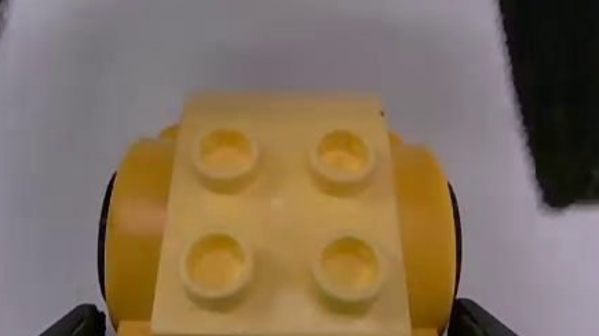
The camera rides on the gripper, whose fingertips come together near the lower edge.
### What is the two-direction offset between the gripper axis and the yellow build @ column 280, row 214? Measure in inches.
right by 0.0, then up by 1.1

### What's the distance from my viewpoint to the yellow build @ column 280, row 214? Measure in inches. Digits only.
3.1

